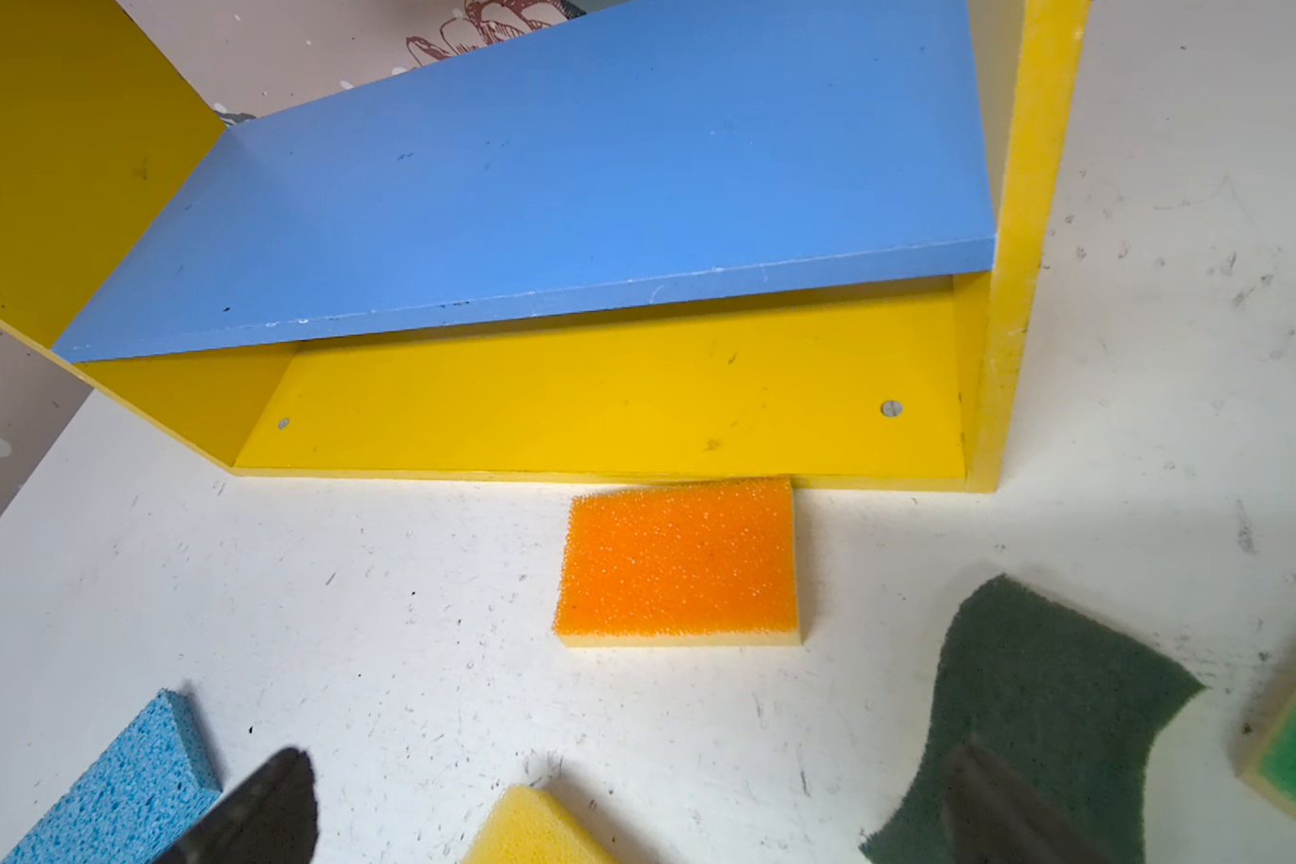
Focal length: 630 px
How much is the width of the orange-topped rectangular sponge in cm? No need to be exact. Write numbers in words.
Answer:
Seven centimetres.
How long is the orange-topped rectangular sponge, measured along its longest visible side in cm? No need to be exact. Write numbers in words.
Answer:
Eleven centimetres.
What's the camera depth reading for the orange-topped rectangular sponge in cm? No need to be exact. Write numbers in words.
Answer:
Thirty centimetres.
